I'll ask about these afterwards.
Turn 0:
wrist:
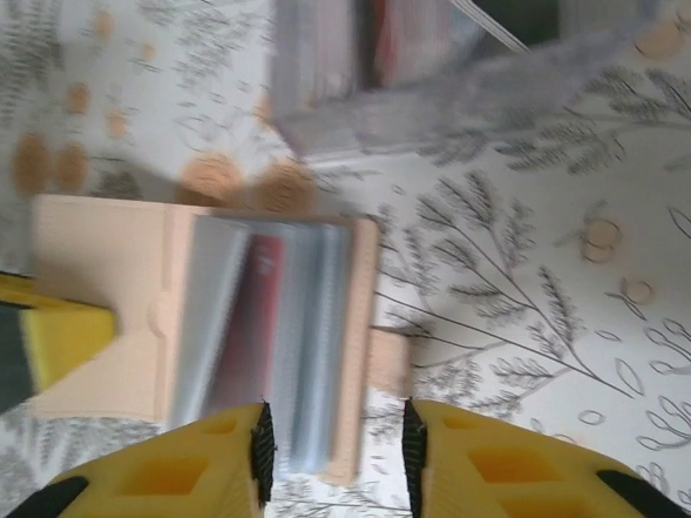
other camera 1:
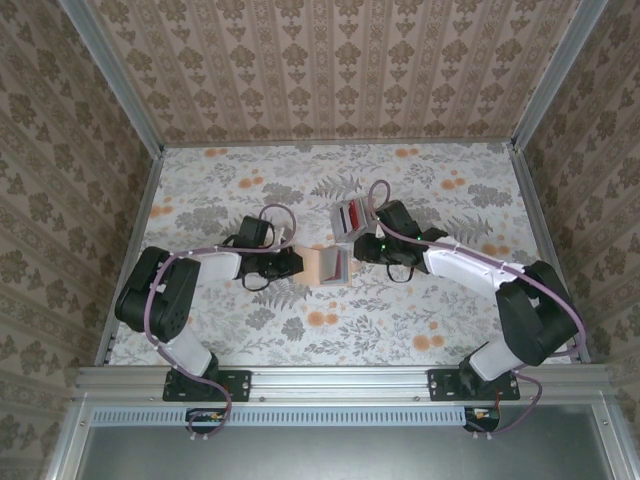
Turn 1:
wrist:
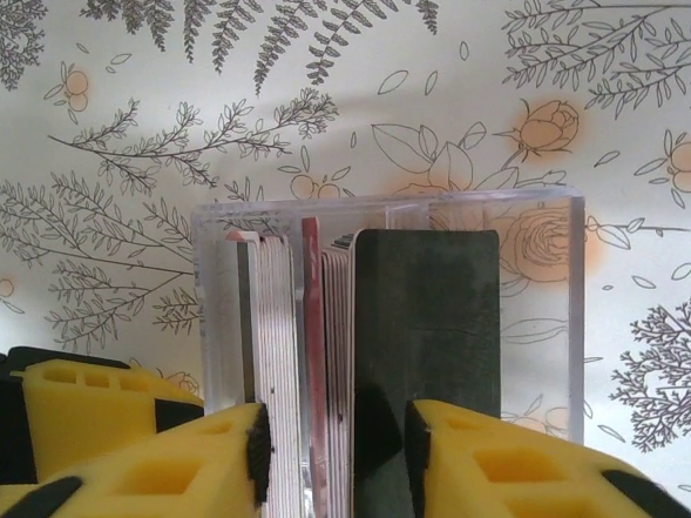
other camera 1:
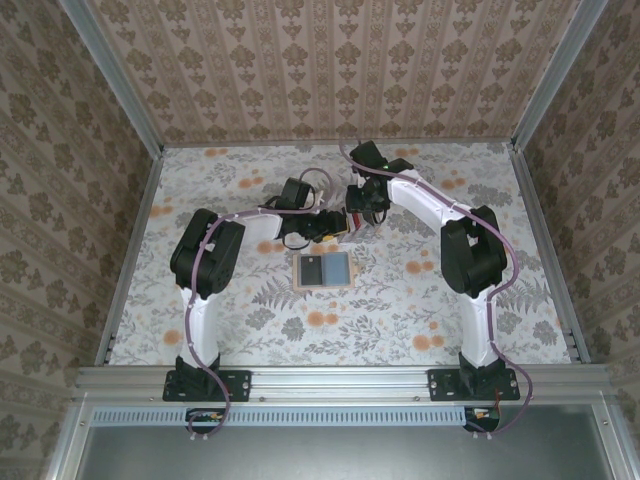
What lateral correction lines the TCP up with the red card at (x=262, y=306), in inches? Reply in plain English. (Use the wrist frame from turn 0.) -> 1.0 inches to the left to line up with the red card at (x=262, y=306).
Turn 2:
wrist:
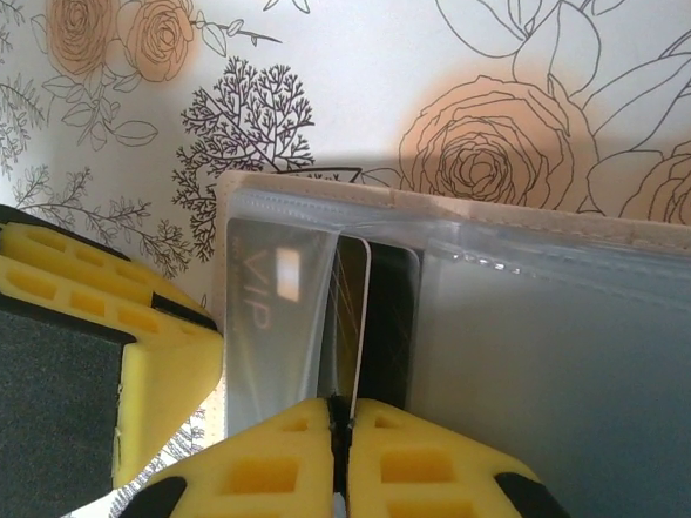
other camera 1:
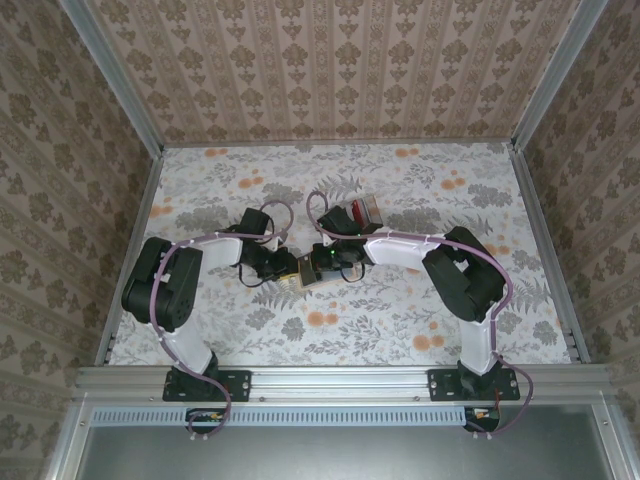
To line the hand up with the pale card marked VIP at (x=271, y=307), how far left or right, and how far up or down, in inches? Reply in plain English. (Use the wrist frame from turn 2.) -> 0.6 inches to the left and 0.4 inches up.
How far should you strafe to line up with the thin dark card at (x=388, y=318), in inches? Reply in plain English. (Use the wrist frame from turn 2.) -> Approximately 0.4 inches to the right.
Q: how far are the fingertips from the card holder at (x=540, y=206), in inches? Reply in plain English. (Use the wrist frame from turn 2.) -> Approximately 2.4 inches.
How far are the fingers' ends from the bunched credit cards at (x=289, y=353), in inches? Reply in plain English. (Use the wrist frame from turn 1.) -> About 1.1 inches.
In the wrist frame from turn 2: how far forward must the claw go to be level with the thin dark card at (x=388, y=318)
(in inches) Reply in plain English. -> Estimated 0.3 inches.
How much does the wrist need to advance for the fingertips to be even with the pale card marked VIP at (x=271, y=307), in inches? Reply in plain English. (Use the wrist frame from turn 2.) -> About 1.2 inches, forward only.
